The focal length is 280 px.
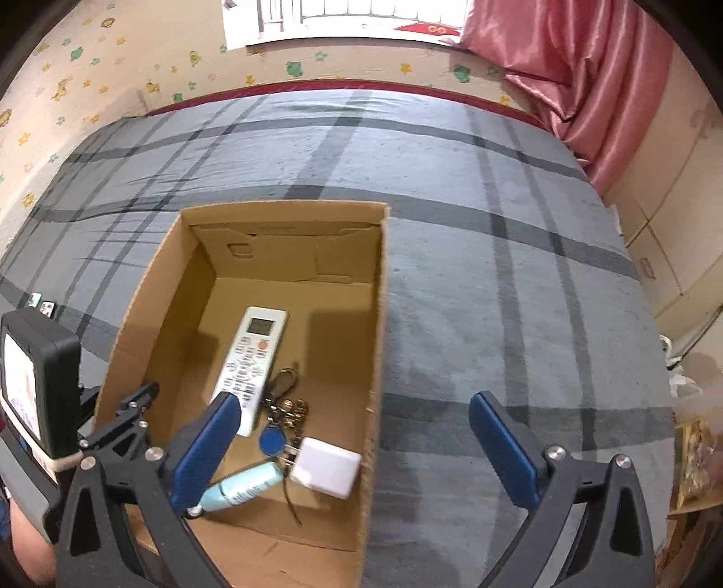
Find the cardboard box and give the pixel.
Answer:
(377, 343)

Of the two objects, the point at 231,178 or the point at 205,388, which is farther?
the point at 231,178

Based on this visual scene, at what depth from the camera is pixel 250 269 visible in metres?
0.311

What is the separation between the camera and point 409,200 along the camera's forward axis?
395mm

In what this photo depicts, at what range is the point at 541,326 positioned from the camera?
0.291m

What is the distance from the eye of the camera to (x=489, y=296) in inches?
12.31

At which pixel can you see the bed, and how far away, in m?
(475, 271), 0.332 m

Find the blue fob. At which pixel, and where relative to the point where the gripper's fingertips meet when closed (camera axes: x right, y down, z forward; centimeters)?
(270,438), offset (-8.1, 7.8, 10.2)

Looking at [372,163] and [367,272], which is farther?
[372,163]

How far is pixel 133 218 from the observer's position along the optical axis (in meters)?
0.405

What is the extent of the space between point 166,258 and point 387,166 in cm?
38.6

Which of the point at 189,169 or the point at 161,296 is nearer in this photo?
the point at 161,296

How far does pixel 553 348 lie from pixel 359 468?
0.861 ft

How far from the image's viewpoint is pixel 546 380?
0.843 ft

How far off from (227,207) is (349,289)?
159 millimetres

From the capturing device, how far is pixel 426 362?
274 mm

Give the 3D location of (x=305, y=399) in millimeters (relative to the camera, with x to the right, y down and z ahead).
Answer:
(-49, 81, 254)

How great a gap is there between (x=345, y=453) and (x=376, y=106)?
0.740 metres

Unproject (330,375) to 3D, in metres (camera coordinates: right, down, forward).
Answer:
(-0.026, 0.060, 0.266)

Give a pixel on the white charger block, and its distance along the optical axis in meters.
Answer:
(326, 466), 0.200 meters

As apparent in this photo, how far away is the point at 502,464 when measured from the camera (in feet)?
0.256

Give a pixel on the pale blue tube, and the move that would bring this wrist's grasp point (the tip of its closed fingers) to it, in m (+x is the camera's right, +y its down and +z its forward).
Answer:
(244, 486), offset (-0.097, 0.111, 0.062)

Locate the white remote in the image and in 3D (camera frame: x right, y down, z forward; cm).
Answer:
(251, 357), at (-10.2, 4.2, 25.5)
